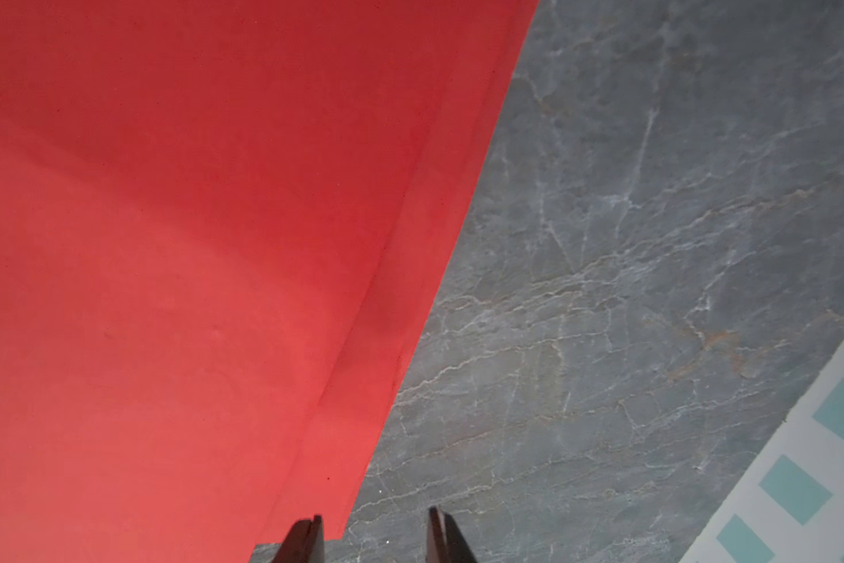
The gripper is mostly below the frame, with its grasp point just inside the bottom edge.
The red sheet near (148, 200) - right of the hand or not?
no
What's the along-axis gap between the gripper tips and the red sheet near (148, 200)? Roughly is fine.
30 millimetres
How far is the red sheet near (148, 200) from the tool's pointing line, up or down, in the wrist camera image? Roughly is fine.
73 millimetres up
